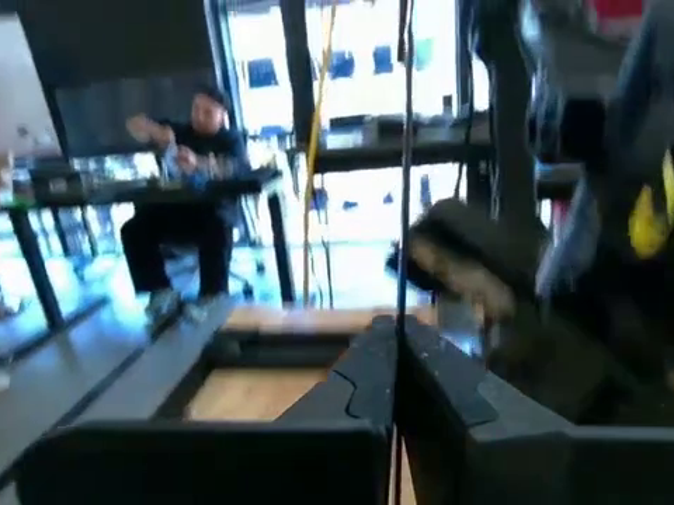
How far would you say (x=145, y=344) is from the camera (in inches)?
105.86

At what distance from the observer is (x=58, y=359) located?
2596 mm

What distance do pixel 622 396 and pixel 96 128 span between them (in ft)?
13.437

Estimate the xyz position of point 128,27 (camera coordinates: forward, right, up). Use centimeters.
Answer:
(335.1, -151.2, 163.7)

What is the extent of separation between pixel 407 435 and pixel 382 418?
0.117 ft

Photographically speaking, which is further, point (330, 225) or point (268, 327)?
point (330, 225)

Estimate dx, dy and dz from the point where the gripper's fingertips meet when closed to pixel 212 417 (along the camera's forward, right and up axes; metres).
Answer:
(0.392, -0.150, -0.161)

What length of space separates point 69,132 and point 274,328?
3.730 meters

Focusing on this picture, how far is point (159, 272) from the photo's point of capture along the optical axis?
295.7 centimetres

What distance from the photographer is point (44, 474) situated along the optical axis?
36 millimetres

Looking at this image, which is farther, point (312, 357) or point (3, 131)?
point (3, 131)

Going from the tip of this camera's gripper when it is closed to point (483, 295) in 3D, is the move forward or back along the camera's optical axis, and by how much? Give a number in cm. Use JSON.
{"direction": "forward", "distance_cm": 7.9}

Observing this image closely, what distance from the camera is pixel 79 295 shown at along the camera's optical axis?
11.252 ft

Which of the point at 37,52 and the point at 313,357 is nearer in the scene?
the point at 313,357

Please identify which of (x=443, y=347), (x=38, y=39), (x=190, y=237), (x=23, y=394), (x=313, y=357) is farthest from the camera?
(x=38, y=39)

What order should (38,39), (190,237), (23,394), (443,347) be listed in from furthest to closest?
(38,39) > (190,237) > (23,394) > (443,347)

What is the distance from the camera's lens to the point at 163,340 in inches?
106.82

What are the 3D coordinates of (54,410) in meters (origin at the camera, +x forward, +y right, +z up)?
(2.124, -1.305, -0.731)

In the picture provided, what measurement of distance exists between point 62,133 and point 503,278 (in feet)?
13.727

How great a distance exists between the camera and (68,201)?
217.1 cm

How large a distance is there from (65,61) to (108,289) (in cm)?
173.9

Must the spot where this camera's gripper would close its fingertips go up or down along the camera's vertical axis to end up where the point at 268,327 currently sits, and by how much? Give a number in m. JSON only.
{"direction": "down", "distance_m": 0.089}

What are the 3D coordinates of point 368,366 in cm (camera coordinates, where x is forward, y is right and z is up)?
(7.5, 0.5, -1.9)

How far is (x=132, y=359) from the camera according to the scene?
2.521m

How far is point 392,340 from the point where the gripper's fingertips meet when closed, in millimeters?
21

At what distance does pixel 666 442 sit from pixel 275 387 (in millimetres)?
538

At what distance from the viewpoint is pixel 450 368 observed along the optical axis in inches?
2.91
